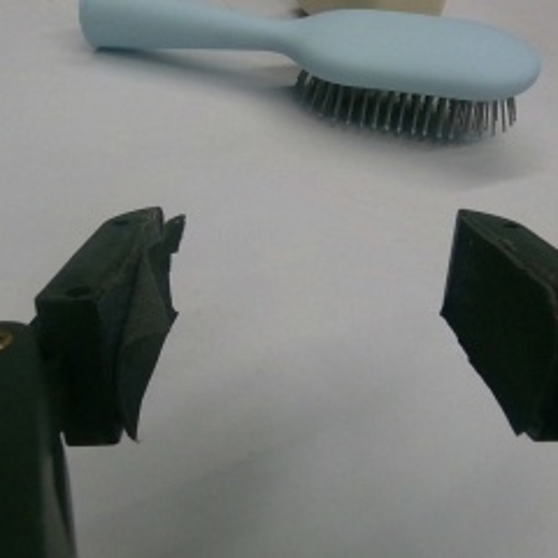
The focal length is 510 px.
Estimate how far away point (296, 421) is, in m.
0.14
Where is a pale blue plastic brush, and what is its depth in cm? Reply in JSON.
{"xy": [419, 75], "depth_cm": 22.3}
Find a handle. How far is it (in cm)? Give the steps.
Position in the image: (196, 26)
Edges: (82, 23), (282, 26)
Size in the image = sqrt((282 - 82)**2 + (26 - 23)**2) = 200 px
True size ~ 10.0 cm
Depth = focal length * true size / size in the image = 510 * 10.0 / 200 = 25.5 cm
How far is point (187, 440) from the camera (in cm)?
13.1
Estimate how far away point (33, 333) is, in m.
0.07
